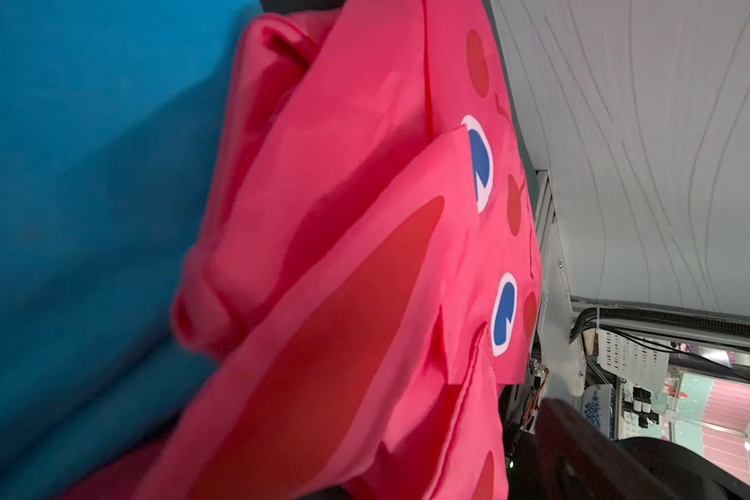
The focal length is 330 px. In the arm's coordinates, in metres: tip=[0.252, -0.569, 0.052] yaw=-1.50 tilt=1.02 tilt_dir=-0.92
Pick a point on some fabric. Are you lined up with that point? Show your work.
Fabric: pixel (398, 247)
Where the gripper would land if it went straight down: (372, 411)
Error right in the image ≈ 0.007 m
Error up in the image ≈ 0.047 m
Image right, in the arm's axes = (cos(yaw), sin(yaw)) = (cos(-1.50), sin(-1.50)) = (0.071, -0.997)
Image up, in the arm's axes = (-sin(yaw), cos(yaw)) = (0.997, 0.071)
Move = error right × image right + error up × image up = 0.007 × (0.071, -0.997) + 0.047 × (0.997, 0.071) = (0.047, -0.004) m
New position = tip + move = (0.252, -0.569) + (0.047, -0.004) = (0.299, -0.573) m
Distance to move = √(0.047² + (-0.004)²) = 0.047 m
Lined up (within 0.02 m)? 0.047 ≥ 0.02, so no
